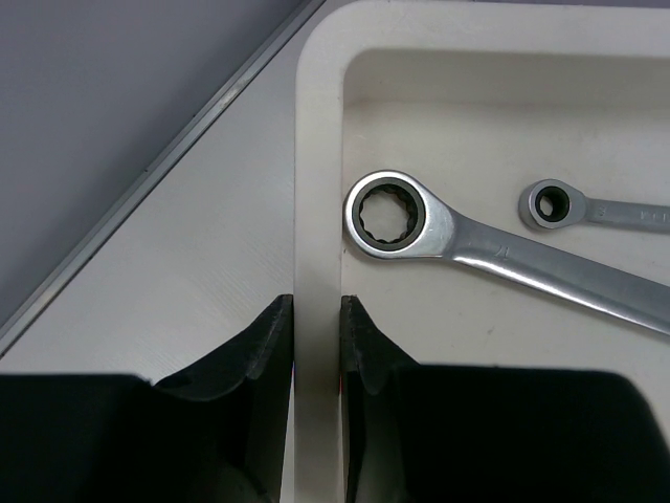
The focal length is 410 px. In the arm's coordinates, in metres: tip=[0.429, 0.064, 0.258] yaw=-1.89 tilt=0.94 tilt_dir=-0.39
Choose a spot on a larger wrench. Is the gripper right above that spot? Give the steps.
Larger wrench: at (438, 233)
Going straight down, the gripper lands at: (315, 304)
Offset right in the picture ~ 0.042 m
Offset up in the picture ~ 0.026 m
Picture right, in the arm's axes = (cos(yaw), sin(yaw)) = (cos(-1.89), sin(-1.89)) = (-0.314, -0.949)
Picture up, in the arm's axes = (-sin(yaw), cos(yaw)) = (0.949, -0.314)
Move = offset right * picture right + offset up * picture up = 0.042 * (-0.314, -0.949) + 0.026 * (0.949, -0.314) = (0.011, -0.048) m
Target = tip + move = (0.429, 0.064) + (0.011, -0.048) = (0.440, 0.016) m
Distance to move = sqrt(0.011**2 + (-0.048)**2) = 0.049 m
Lined up (within 0.02 m)? 0.049 >= 0.02, so no
